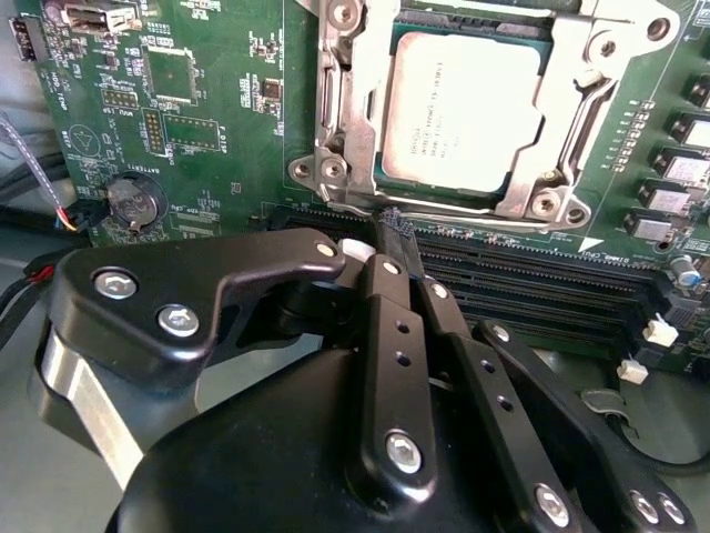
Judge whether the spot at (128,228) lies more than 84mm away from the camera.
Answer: yes
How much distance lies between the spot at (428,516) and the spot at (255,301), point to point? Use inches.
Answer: 2.2in
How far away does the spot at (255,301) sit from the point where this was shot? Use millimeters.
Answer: 99mm
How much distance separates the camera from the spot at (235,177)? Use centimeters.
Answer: 16.4cm
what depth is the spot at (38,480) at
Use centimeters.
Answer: 12.9cm
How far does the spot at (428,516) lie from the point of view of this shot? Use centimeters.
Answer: 6.3cm
